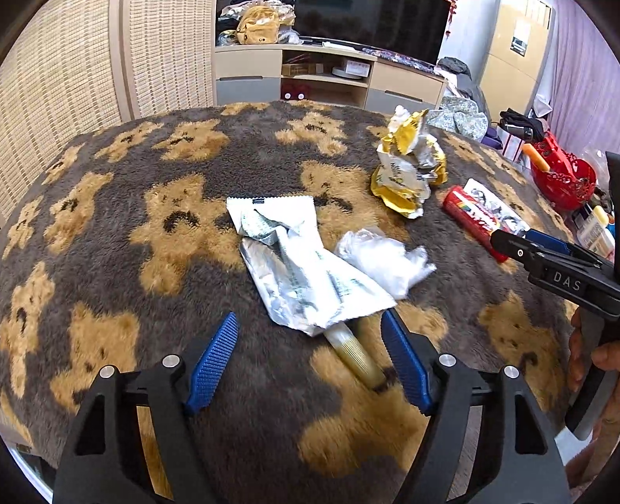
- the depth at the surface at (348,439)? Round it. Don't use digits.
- Ten centimetres.
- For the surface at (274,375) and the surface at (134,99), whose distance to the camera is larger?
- The surface at (134,99).
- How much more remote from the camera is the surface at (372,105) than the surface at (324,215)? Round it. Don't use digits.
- One hundred two centimetres.
